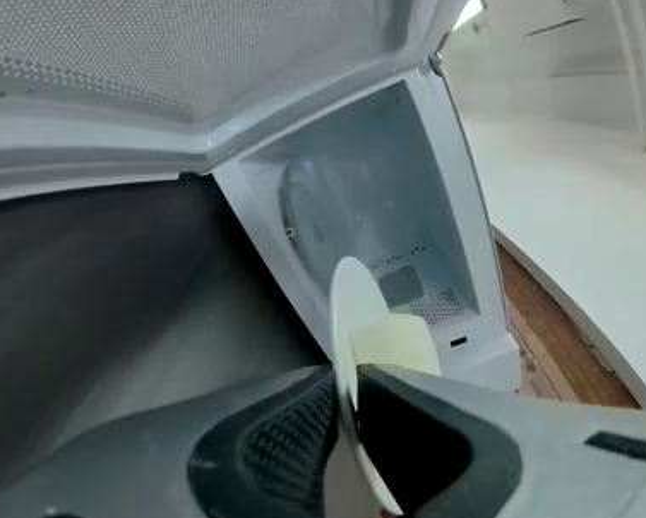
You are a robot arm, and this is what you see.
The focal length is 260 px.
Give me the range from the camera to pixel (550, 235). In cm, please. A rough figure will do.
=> 94 cm
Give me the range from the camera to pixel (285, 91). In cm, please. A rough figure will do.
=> 16 cm
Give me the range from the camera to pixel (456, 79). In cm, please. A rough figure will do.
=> 349 cm
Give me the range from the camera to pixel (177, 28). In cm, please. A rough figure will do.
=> 7 cm
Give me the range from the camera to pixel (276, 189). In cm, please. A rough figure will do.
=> 31 cm
